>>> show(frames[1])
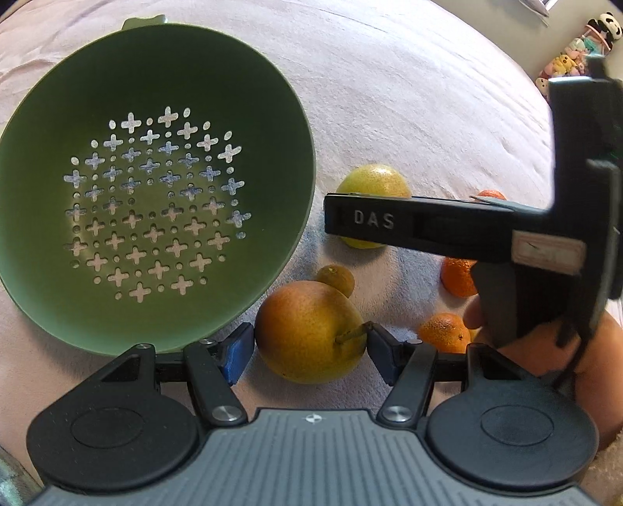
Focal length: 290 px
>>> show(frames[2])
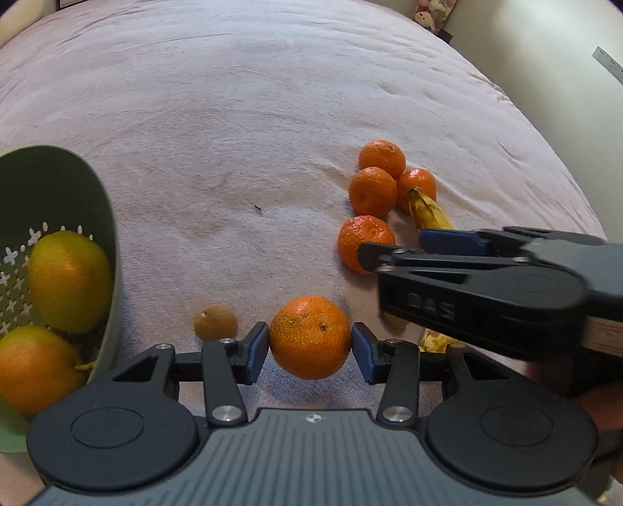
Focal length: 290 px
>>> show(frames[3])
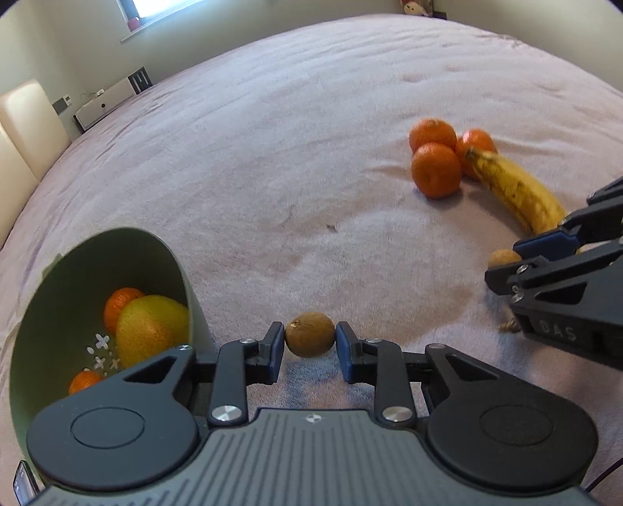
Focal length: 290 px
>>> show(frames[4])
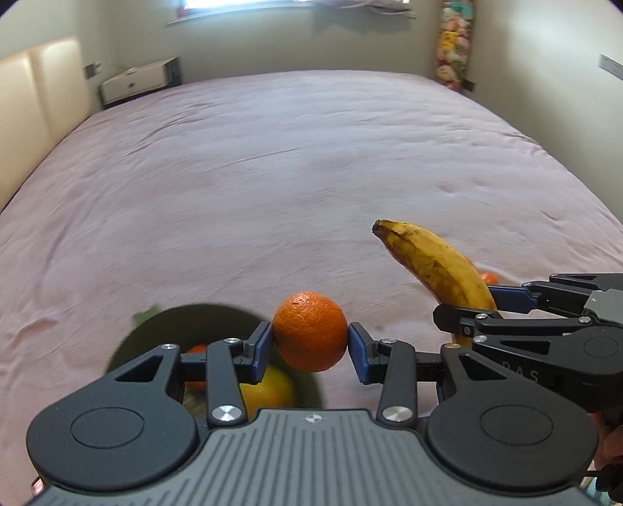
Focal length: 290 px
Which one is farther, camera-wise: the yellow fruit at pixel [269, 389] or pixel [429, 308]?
pixel [429, 308]

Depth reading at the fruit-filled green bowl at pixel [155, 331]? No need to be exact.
24 centimetres

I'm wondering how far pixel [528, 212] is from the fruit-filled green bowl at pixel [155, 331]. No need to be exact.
66 centimetres

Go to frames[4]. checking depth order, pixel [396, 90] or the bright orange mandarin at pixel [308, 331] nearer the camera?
the bright orange mandarin at pixel [308, 331]

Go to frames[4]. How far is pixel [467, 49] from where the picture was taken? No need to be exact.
160 centimetres

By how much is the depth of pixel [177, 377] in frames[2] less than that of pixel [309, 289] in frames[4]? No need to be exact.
27 centimetres

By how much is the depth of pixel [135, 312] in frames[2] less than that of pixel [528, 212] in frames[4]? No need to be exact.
30 centimetres

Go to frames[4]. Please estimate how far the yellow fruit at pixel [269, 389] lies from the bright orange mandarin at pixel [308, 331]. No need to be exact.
12 centimetres

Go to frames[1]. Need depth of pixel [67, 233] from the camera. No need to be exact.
15 centimetres

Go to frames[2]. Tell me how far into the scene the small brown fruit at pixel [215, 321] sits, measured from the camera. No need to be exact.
17 centimetres

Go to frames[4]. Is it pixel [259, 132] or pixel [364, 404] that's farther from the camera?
pixel [259, 132]

